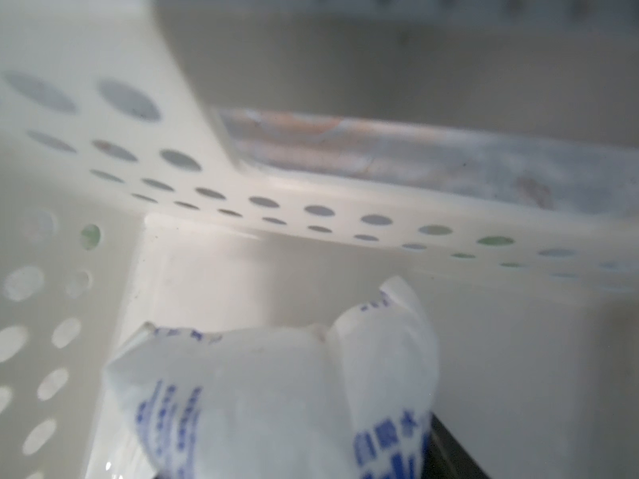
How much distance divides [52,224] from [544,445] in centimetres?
18.0

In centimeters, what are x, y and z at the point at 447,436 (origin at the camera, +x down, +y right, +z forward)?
(4.8, 3.3, 6.9)

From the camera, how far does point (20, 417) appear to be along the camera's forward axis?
3.09 inches

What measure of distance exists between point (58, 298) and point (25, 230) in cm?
2.4

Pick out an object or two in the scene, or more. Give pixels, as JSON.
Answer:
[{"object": "ice pack", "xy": [275, 394]}]

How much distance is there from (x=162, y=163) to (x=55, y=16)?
0.099 feet

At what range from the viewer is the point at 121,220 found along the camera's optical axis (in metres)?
0.102

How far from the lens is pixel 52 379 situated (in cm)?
8.7

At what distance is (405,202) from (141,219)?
104 millimetres

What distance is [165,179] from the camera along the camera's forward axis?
74mm

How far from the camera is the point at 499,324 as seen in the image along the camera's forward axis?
0.103 meters

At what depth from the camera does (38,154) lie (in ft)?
0.225

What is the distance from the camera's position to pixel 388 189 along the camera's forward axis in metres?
0.064

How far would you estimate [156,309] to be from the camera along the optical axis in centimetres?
10.7

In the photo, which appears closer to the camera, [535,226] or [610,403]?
[535,226]

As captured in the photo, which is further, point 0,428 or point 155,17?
point 0,428

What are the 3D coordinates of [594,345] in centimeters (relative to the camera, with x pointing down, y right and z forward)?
(3.7, 10.2, 10.2)

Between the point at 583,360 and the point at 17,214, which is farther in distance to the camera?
the point at 583,360
